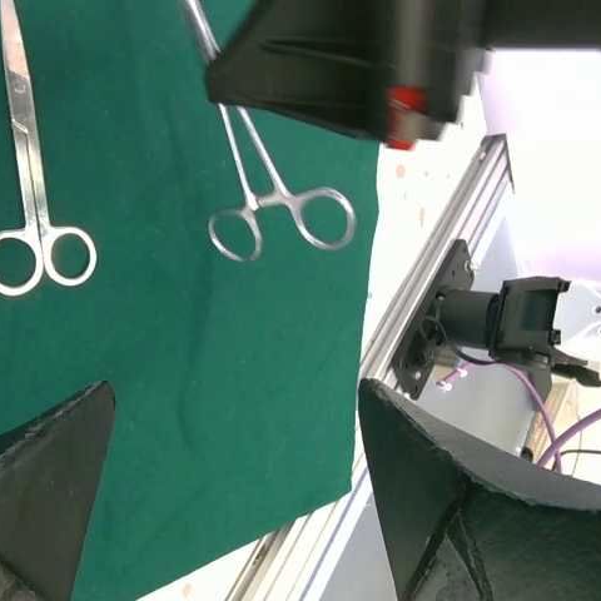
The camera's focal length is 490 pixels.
need to line the fingers up with the cloth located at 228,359, which way, left or right?
Answer:
Left
Along the approach vector, what's the offset from the TCP to the scissors located at 39,234? Roughly is fine. Write numbers in words.
Answer:
Nine centimetres
how much further forward from the jaw tips to the cloth
Roughly is fine. Write numbers in words.
Answer:
Eleven centimetres
Which way to the scissors located at 39,234 from the tool tip, left or right?
Answer:
Left
